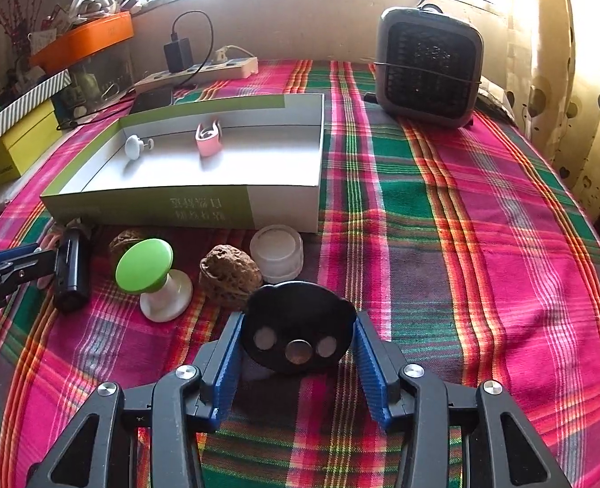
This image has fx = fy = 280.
Find the distance between the point at (359, 333) and the camera. Tell me briefly.
10.1 cm from the camera.
Find the distance between the point at (351, 149) and the camera. Tell me briefly.
23.1 cm from the camera.
Find the distance between the point at (115, 74) and the camera. Tell me briefly.
46.0 cm from the camera.
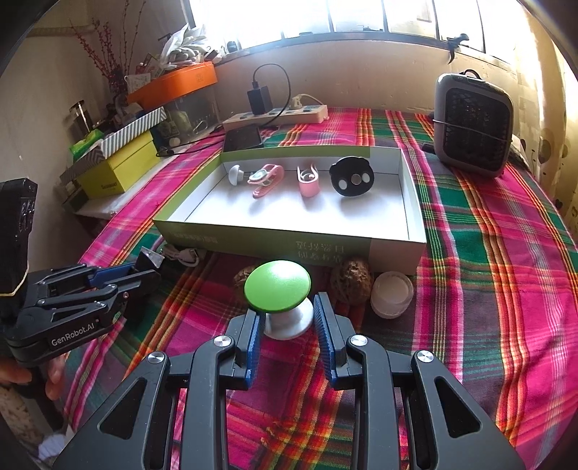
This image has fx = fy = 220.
Find the distance between the point at (289, 129) and the camera. Tell me briefly.
40.6 cm from the camera.
Find the distance between the point at (353, 365) and the camera. Tell me briefly.
6.8 cm from the camera.
Find the distance between the point at (205, 320) and the camera. Tell me briefly.
15.3 cm from the camera.
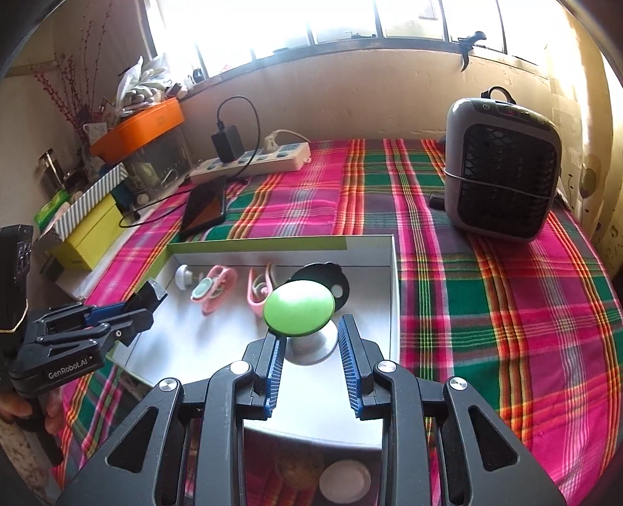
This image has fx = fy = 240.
Find the distance between the point at (215, 222) and the camera. Tell me briefly.
30.8 cm from the camera.
Find the distance between the point at (371, 454) and the camera. Tell me briefly.
9.6 cm from the camera.
Find the distance between the point at (350, 258) and the camera. Tell me briefly.
19.9 cm from the camera.
